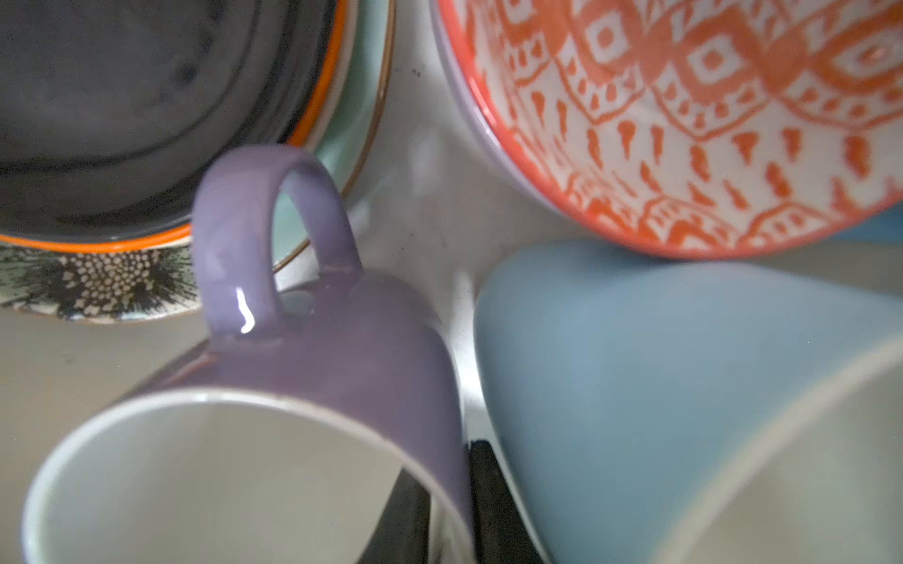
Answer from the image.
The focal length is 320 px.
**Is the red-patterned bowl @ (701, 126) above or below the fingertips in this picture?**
Above

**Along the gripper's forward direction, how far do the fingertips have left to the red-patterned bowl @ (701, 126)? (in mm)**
35

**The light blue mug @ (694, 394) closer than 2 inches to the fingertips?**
No

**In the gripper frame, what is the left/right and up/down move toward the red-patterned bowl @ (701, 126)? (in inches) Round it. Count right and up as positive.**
3, 3

